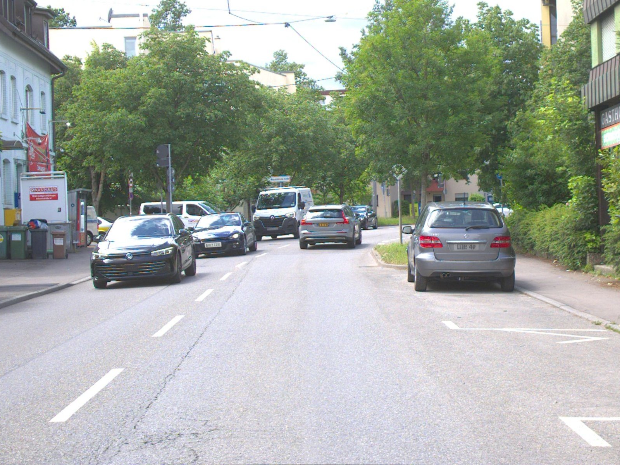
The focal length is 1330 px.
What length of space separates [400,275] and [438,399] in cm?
1715

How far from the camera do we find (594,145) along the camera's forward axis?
27.0 meters

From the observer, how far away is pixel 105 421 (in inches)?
364

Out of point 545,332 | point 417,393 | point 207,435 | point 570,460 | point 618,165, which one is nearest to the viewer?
point 570,460

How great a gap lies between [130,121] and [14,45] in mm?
8878

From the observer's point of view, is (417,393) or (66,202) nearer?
(417,393)

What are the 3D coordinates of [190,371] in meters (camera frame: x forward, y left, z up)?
(11.96, 1.08, -1.24)

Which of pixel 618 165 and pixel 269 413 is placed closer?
pixel 269 413

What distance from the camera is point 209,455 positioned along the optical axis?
26.0 feet

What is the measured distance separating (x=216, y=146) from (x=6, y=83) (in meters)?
18.8

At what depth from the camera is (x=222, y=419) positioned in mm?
9218

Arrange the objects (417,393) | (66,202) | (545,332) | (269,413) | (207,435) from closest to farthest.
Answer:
(207,435) < (269,413) < (417,393) < (545,332) < (66,202)

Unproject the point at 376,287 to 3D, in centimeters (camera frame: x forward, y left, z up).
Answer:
(2344, -118, -97)

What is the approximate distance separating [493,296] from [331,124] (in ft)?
193

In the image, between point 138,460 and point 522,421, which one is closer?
point 138,460

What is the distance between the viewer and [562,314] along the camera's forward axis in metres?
18.2

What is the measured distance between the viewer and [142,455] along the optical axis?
26.3 feet

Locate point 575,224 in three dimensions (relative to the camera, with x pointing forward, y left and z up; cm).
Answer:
(2773, -554, 16)

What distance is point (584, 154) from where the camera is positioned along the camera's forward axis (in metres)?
27.7

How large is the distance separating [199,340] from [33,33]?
33.4 metres

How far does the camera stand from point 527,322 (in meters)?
16.9

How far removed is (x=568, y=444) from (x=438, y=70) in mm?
27552

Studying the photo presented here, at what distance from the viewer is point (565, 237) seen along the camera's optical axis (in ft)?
94.6
